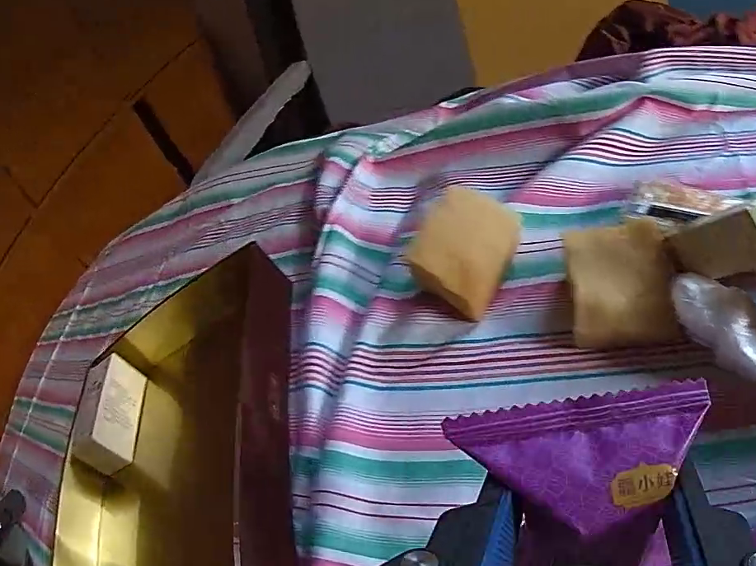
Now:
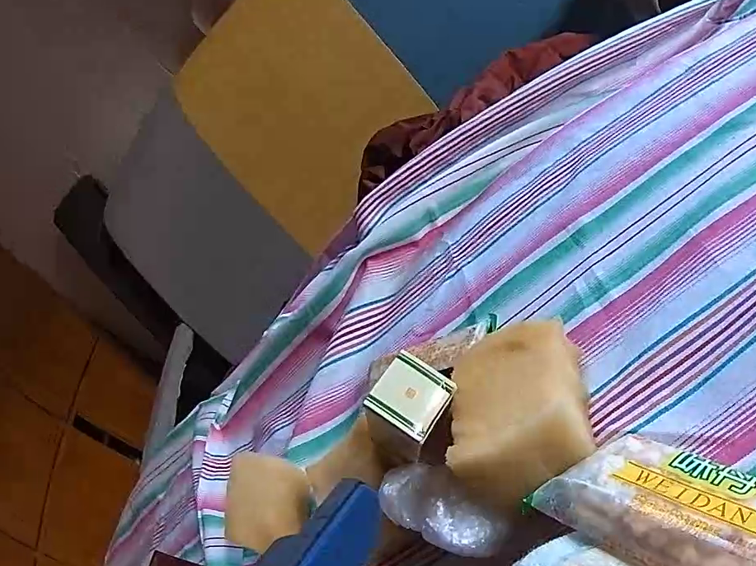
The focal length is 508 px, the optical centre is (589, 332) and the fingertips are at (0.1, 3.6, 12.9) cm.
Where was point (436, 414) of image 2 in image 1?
out of view
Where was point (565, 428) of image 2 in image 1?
out of view
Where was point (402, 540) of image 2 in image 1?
[650, 338]
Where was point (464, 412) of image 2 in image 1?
out of view
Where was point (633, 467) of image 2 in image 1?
out of view
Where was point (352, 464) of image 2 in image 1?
[628, 252]
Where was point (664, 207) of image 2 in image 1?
out of view
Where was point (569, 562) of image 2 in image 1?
out of view
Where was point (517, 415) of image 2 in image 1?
out of view
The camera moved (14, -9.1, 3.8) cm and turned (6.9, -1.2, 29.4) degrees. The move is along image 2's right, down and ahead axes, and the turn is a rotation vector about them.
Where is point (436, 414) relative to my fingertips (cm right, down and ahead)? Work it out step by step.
In image 1: out of view, so can't triangulate
Depth ≈ 20.1 cm
Right of the camera ≈ -6.3 cm
Down from the camera ≈ 3.4 cm
Offset = (right, down, depth) - fingertips = (-6.3, 3.4, 20.1) - (0.1, 3.6, 12.9) = (-6.4, -0.2, 7.2) cm
Would the fingertips close on that exact spot? no
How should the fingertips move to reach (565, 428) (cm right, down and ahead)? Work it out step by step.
In image 1: out of view, so can't triangulate
Depth ≈ 19.1 cm
Right of the camera = (x - centre x) · depth / focal length = (565 - 589) · 19.1 / 508 = -0.9 cm
Down from the camera = (y - centre y) · depth / focal length = (428 - 332) · 19.1 / 508 = 3.6 cm
Offset = (right, down, depth) - fingertips = (-0.9, 3.6, 19.1) - (0.1, 3.6, 12.9) = (-1.0, 0.0, 6.2) cm
Would the fingertips close on that exact spot? no
